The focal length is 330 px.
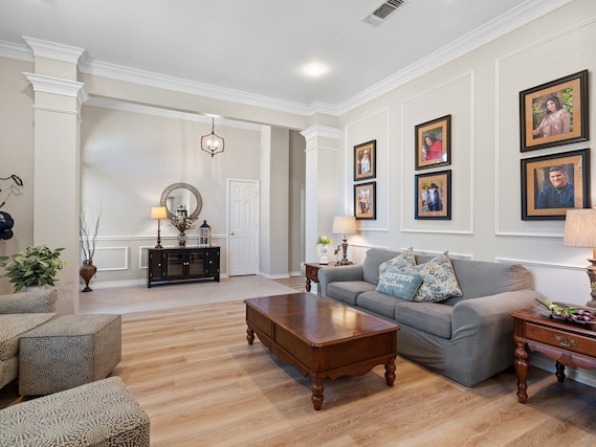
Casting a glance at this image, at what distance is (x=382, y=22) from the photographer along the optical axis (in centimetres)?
306

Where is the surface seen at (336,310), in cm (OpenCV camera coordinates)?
(33, 75, 281)

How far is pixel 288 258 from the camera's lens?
746cm

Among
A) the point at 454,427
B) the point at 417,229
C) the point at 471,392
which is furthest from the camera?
the point at 417,229

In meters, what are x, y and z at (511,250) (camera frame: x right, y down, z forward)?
(1.93, 0.25, 2.95)

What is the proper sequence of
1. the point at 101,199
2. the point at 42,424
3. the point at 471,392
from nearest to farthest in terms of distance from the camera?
1. the point at 42,424
2. the point at 471,392
3. the point at 101,199

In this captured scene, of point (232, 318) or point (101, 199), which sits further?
point (101, 199)

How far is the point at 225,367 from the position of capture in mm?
2677

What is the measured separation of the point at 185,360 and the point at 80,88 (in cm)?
315

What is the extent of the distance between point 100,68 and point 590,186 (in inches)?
198

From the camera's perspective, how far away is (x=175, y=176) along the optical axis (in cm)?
659

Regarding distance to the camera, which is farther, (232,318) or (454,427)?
(232,318)

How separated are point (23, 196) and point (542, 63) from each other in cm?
521

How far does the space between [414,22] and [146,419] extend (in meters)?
3.64

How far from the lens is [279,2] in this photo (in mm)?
2804

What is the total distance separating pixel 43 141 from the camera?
346 centimetres

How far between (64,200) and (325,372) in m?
3.30

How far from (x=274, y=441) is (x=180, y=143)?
604cm

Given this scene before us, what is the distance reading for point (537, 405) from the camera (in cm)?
214

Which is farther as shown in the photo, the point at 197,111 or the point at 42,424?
the point at 197,111

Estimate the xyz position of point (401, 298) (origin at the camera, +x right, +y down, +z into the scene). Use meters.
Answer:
(0.99, 0.72, 3.13)

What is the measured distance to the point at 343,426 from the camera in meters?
1.91

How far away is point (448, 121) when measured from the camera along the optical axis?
352 centimetres
